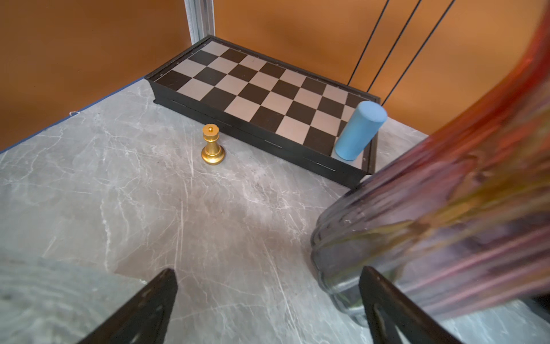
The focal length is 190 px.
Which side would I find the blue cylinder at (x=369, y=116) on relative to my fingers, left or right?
It's right for the blue cylinder at (x=369, y=116).
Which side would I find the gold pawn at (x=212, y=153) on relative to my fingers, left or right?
It's left for the gold pawn at (x=212, y=153).
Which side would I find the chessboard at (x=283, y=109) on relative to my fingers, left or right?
It's right for the chessboard at (x=283, y=109).
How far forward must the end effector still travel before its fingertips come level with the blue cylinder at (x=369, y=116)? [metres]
0.122 m.
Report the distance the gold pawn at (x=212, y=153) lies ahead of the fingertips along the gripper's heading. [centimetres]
Approximately 15.5 cm.
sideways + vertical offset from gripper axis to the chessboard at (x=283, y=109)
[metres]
Move the gripper 0.020 m to the right and 0.037 m up.
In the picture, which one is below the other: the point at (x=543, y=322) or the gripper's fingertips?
The point at (x=543, y=322) appears below the gripper's fingertips in the picture.
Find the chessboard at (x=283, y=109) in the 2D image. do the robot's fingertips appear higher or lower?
In the 2D image, the robot's fingertips appear lower than the chessboard at (x=283, y=109).
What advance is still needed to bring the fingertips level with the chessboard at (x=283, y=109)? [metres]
Roughly 0.205 m ahead of the tips.
